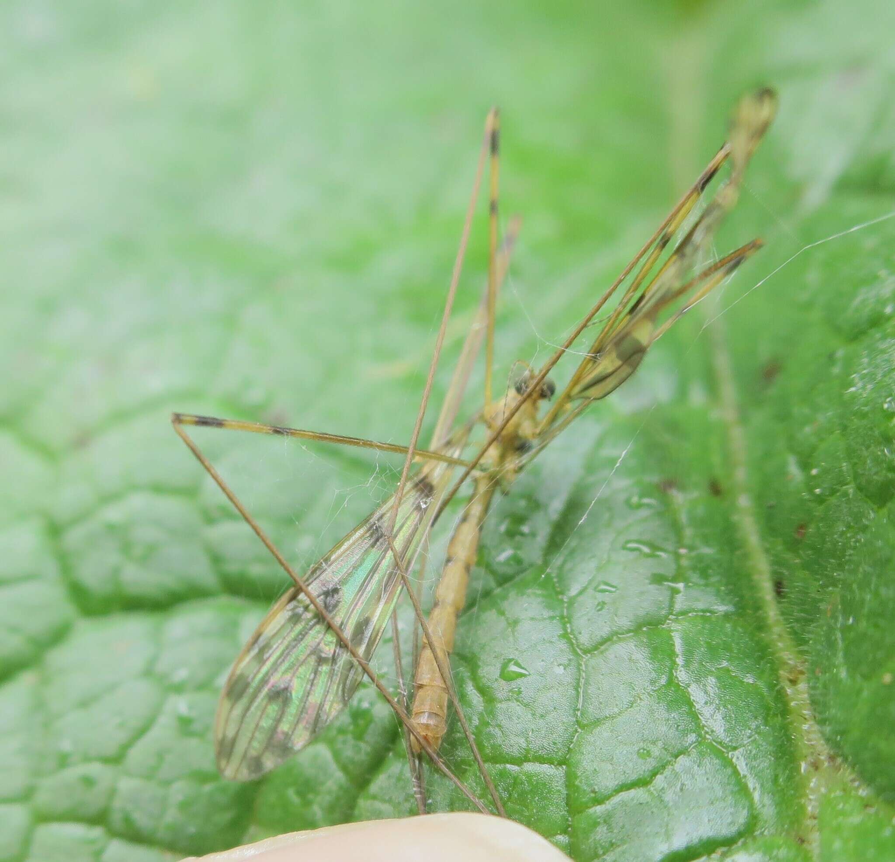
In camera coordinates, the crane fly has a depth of 34 millimetres.
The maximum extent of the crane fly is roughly 24 millimetres.
